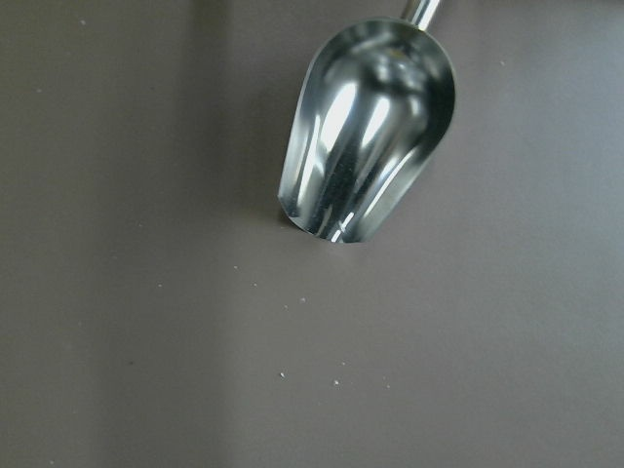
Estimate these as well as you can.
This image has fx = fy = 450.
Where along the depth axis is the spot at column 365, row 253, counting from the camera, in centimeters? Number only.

32.7

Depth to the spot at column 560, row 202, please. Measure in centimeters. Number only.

33.5

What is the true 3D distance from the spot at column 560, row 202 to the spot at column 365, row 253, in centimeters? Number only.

15.1

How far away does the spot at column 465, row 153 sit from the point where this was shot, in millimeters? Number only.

331

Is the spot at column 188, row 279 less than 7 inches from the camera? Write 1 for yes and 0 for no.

0

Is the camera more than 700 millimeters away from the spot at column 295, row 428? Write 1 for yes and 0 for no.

0

